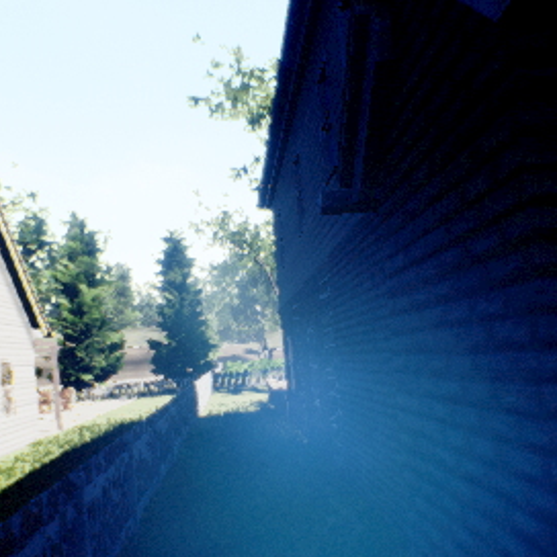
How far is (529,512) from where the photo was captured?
7.53 ft

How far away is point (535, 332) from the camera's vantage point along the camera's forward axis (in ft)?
7.22

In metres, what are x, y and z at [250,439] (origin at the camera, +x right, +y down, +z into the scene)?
(-0.67, 3.88, 15.33)

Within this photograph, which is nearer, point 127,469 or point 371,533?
point 371,533

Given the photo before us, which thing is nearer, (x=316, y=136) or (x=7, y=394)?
(x=316, y=136)

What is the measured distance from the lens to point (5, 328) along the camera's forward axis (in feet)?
58.1

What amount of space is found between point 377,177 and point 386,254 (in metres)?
0.50

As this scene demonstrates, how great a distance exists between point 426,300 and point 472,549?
1.21m

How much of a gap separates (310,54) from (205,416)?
16.8m

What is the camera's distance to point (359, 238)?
790 centimetres

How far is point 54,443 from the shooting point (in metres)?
18.1

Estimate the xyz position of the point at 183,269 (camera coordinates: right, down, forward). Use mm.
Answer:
(-7327, -529, 50028)

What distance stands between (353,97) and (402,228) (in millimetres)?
915

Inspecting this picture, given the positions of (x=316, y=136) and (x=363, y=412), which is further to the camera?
(x=316, y=136)

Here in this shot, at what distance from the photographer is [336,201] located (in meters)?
4.58

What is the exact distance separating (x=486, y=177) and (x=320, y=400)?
10239 millimetres

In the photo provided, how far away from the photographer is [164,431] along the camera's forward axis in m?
12.3

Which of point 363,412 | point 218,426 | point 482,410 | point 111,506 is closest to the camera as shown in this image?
point 482,410

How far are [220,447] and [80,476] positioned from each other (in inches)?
404

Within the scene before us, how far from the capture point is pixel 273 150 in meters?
15.4

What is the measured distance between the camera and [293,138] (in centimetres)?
1381

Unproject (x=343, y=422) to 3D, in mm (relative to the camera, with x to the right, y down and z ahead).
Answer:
(981, 2245, 9942)

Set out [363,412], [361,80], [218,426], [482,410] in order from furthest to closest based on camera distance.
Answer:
1. [218,426]
2. [363,412]
3. [361,80]
4. [482,410]
